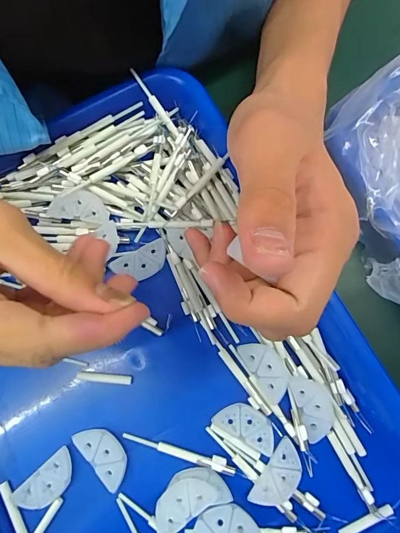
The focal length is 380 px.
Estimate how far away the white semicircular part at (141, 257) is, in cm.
25.3
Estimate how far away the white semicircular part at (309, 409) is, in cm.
22.9
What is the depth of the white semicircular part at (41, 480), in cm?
22.6
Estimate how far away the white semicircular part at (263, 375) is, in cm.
23.5
